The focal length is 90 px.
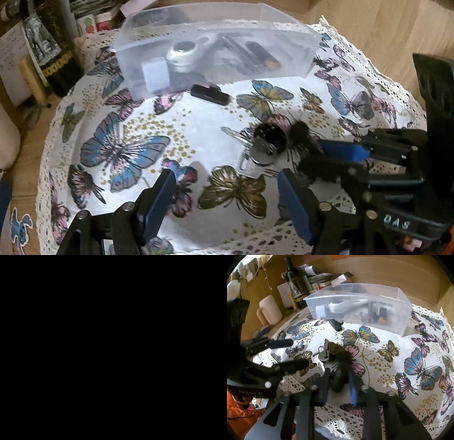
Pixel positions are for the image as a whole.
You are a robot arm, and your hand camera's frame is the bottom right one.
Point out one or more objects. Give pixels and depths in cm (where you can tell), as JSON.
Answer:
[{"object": "butterfly cloth", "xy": [390, 363], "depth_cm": 12.3}, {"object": "clear plastic box", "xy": [401, 323]}, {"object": "small black fob", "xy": [336, 324], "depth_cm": 20.1}, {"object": "dark bottle", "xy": [296, 283], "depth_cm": 25.1}, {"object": "dark fob", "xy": [324, 354], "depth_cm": 14.7}, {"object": "cream mug", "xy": [271, 310], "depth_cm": 28.7}]

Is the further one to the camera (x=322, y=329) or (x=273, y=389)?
(x=322, y=329)

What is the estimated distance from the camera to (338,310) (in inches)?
7.40

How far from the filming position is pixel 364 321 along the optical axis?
0.181 metres

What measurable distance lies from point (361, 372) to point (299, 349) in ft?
0.443

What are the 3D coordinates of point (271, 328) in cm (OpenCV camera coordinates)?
(-32.8, -10.4, 32.8)

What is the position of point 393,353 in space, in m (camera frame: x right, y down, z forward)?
(0.097, 0.007, 0.133)

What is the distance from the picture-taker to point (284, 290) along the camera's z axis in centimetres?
31.9

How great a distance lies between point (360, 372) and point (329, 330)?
123 mm

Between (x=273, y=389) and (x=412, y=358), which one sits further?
(x=412, y=358)

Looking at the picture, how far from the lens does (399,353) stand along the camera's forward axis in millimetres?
130

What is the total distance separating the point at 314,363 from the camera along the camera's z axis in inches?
5.90

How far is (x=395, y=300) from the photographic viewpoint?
0.108m

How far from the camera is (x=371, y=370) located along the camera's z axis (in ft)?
0.403

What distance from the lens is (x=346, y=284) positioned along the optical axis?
0.822 ft

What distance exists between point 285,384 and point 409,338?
0.870 ft

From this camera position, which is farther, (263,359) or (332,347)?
(263,359)

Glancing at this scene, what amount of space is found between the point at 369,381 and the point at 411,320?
21.9cm
